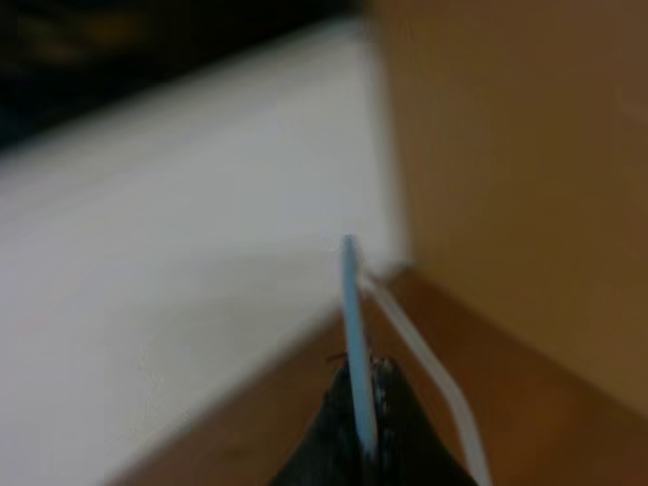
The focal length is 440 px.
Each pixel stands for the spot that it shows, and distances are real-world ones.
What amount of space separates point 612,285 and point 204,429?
533 mm

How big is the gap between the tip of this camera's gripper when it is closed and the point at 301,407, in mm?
537

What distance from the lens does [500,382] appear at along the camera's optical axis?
56.1cm

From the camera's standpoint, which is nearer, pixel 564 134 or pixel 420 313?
pixel 564 134

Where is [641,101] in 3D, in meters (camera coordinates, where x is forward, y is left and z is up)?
(0.319, -0.248, 0.110)

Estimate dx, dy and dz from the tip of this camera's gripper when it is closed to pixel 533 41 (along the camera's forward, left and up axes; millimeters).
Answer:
(273, -177, 212)

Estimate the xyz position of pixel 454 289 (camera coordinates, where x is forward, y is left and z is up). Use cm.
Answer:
(68.3, -20.8, -7.4)

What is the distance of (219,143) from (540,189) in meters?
0.336

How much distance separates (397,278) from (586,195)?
14.39 inches

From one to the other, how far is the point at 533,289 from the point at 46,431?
0.567 meters

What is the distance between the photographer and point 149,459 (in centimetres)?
56.9

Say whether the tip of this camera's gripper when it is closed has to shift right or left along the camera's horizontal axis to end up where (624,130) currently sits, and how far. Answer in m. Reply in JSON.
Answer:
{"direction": "right", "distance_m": 0.242}

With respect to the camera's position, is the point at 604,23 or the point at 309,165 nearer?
the point at 604,23

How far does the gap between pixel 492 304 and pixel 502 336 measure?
48 mm

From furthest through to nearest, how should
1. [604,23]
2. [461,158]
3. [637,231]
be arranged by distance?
1. [461,158]
2. [637,231]
3. [604,23]

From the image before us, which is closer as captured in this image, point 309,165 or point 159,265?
point 159,265

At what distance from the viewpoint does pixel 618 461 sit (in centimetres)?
46.0

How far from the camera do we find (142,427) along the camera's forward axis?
53.9cm

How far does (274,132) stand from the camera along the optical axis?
48.1 cm

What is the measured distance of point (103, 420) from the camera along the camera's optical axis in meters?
0.502

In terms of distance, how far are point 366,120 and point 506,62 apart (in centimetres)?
18.9

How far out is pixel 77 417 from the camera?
1.579 ft

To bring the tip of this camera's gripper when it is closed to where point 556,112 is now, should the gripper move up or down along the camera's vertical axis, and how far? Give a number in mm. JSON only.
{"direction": "up", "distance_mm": 154}

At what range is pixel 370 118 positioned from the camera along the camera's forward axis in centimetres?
54.8

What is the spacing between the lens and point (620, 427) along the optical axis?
1.591ft

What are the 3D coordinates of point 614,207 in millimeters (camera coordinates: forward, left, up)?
(385, -271, 33)

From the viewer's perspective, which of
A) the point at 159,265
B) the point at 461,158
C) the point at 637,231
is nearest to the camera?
the point at 637,231
